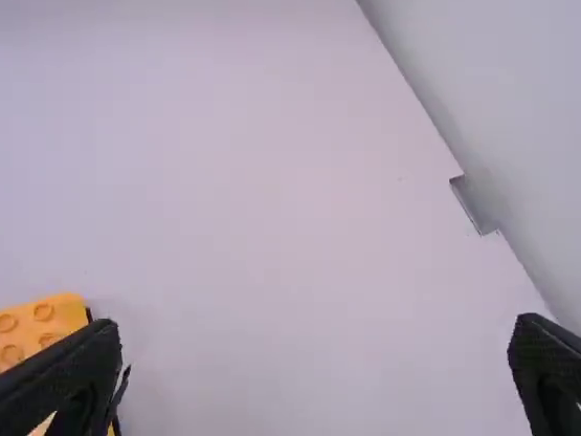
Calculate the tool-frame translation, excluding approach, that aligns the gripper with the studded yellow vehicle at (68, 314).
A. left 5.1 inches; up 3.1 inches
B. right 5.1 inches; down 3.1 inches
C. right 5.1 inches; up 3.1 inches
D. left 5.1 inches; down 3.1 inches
D. left 5.1 inches; down 3.1 inches
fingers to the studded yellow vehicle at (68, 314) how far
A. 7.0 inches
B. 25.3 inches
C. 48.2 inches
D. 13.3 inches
A. 7.0 inches
